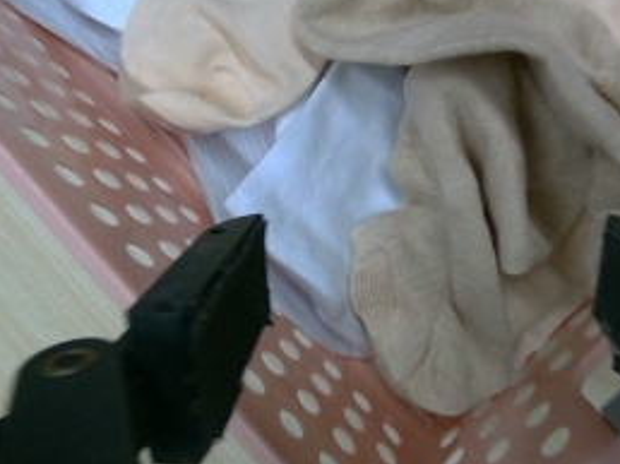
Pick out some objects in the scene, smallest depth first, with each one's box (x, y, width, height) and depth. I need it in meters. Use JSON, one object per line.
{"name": "white cloth", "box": [226, 63, 178, 293], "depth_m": 0.181}
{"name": "white cloth", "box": [185, 113, 106, 108], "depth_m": 0.201}

